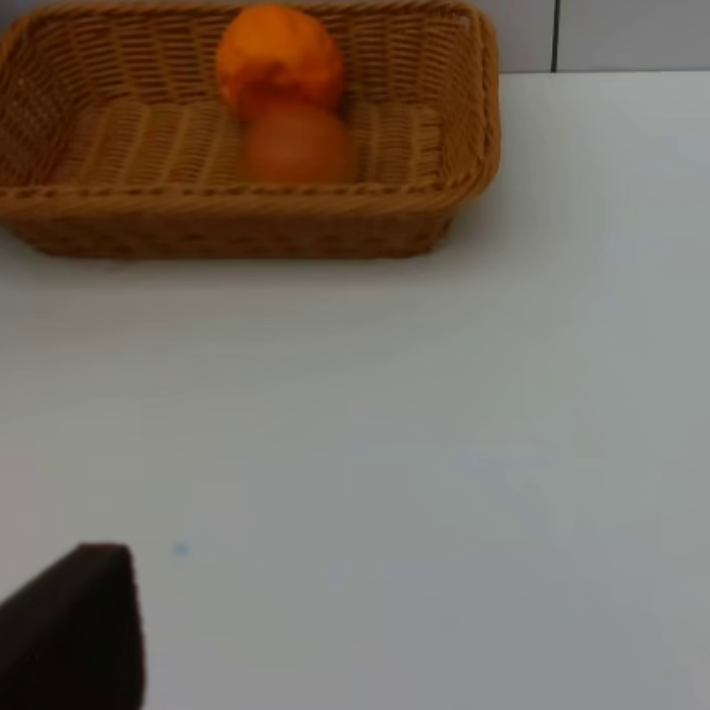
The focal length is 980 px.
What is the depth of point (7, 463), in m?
0.46
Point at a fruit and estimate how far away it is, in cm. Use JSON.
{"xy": [278, 52], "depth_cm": 56.0}
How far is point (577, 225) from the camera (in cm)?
57.1
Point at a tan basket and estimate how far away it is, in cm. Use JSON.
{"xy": [93, 140], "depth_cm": 62.4}
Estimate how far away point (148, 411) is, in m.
0.48
